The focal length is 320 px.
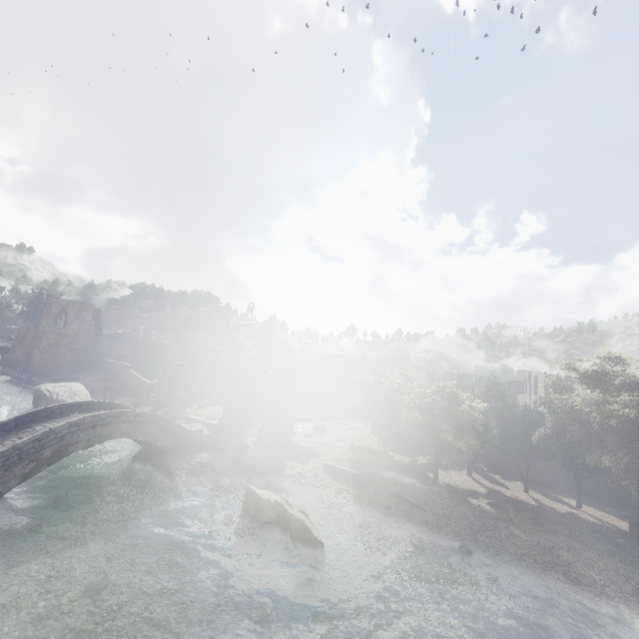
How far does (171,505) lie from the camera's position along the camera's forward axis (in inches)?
766

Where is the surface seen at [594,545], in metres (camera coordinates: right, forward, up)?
(17.12, 19.89, -14.08)

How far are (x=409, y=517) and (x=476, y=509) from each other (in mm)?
5468

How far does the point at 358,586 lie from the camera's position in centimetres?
1509

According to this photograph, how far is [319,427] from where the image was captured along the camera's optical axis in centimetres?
3684

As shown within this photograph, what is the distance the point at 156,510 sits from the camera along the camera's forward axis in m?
18.4

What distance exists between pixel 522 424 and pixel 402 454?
11571mm

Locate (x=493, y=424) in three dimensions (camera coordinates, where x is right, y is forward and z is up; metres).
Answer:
(16.75, 30.72, -10.13)

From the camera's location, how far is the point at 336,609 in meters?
13.5

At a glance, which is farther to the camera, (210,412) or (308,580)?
(210,412)

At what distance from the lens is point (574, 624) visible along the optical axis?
14.2 meters

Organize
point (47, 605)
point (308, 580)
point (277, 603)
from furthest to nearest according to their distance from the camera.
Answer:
point (308, 580)
point (277, 603)
point (47, 605)

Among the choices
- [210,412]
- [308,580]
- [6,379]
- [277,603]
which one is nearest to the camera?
[277,603]

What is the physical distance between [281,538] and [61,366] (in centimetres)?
4645

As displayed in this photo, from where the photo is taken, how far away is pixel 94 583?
11969mm

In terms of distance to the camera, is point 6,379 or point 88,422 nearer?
point 88,422

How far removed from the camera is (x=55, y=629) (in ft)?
33.5

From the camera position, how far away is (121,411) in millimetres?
18891

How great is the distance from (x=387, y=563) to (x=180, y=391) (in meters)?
39.5

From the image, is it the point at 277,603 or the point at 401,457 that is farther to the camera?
the point at 401,457

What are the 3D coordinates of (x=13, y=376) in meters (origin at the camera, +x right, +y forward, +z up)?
(-42.53, 44.41, -7.98)

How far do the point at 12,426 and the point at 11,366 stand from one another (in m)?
42.7

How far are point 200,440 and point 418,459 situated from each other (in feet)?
65.2
